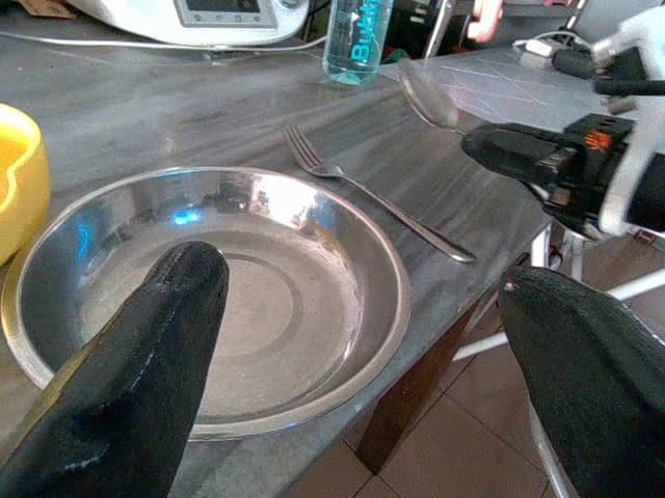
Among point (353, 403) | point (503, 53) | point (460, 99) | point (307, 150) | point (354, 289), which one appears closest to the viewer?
point (353, 403)

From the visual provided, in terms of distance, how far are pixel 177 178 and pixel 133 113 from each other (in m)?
0.159

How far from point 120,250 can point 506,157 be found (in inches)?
8.69

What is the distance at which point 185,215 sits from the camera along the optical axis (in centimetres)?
23.2

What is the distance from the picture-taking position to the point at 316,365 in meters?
0.189

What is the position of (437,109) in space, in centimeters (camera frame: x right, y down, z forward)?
(7.6, -10.5, 31.5)

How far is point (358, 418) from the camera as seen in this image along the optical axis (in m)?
0.182

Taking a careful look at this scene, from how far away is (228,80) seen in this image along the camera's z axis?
0.441m

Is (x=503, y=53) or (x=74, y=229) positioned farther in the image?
(x=503, y=53)

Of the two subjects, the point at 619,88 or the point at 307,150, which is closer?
the point at 619,88

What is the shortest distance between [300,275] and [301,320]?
0.029 m

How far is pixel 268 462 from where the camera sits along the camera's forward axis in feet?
0.514

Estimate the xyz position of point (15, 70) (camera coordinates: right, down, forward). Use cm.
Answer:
(-27.9, -15.6, 36.3)

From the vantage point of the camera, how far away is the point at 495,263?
279 millimetres

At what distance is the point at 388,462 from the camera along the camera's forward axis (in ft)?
2.861

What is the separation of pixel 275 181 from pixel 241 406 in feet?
0.426

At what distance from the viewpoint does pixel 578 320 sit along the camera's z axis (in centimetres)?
7.5

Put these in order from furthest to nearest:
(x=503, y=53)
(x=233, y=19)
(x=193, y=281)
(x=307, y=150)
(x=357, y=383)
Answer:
(x=503, y=53) → (x=233, y=19) → (x=307, y=150) → (x=357, y=383) → (x=193, y=281)

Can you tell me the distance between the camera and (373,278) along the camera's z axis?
22.0 centimetres

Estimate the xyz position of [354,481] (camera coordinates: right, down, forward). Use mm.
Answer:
(37, 465, 835)

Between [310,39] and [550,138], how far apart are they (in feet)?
1.577

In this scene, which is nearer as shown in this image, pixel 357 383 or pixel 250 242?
pixel 357 383

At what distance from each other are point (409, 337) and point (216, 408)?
3.91 inches
